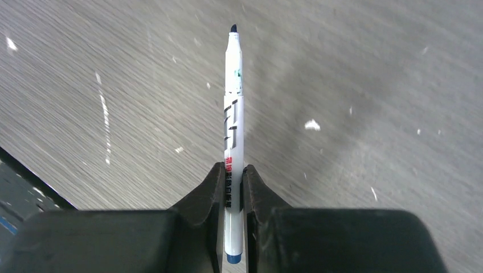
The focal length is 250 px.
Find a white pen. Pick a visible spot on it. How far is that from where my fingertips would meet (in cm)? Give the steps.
Where the fingertips would meet: at (233, 169), depth ≈ 14.9 cm
White pen: at (233, 73), depth ≈ 13.4 cm
Forward = object depth - fingertip depth = 13.4 - 14.9 = -1.5 cm
Right of the fingertips ≈ 0.0 cm
Down from the fingertips ≈ -5.4 cm
Straight-line distance = √(forward² + right² + down²) = √((-1.5)² + 0.0² + (-5.4)²) = 5.6 cm
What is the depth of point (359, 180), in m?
0.173
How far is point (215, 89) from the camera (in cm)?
18.8
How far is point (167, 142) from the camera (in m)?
0.204
